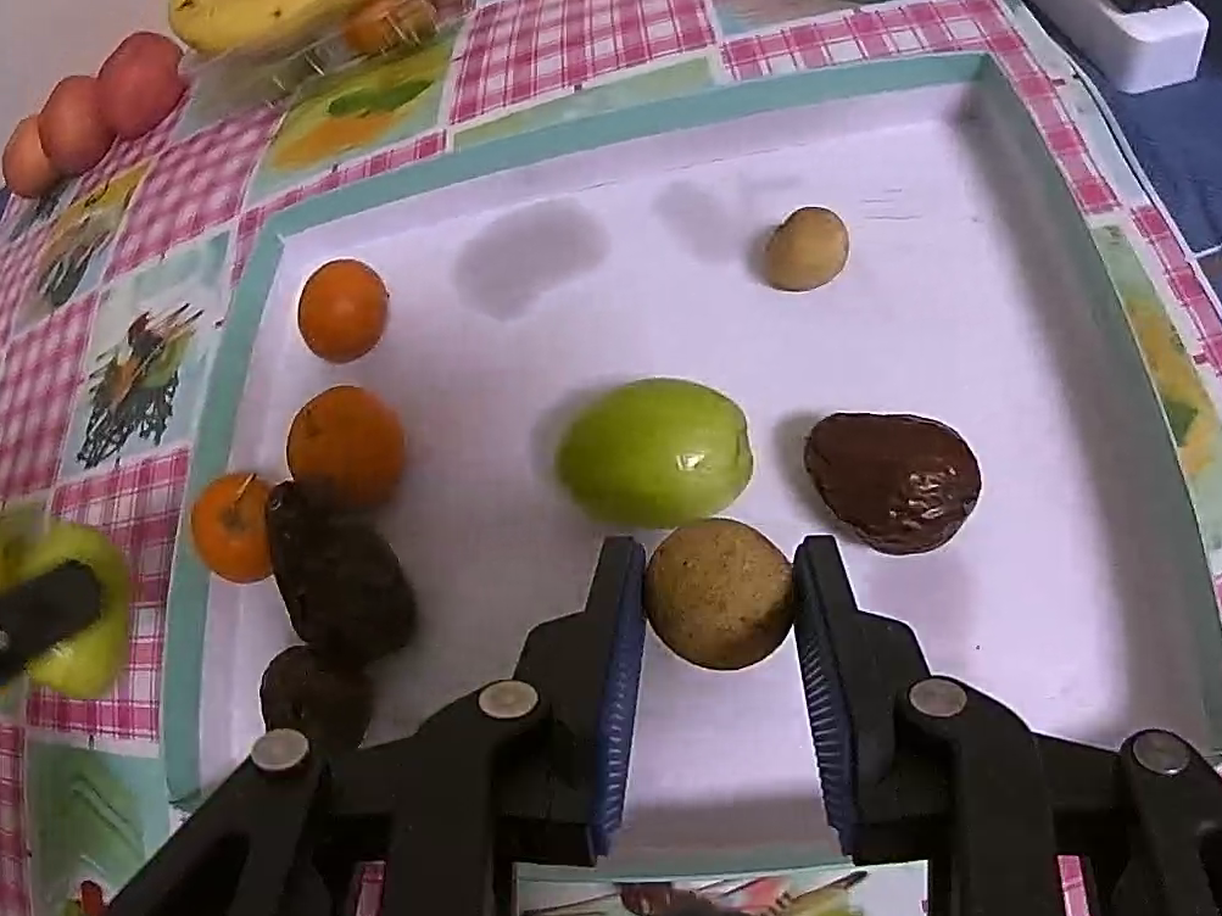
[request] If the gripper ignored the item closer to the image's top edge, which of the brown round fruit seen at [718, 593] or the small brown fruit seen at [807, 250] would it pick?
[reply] the brown round fruit
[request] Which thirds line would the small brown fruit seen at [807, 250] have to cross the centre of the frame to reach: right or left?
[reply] left
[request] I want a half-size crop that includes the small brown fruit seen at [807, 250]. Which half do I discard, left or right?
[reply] left
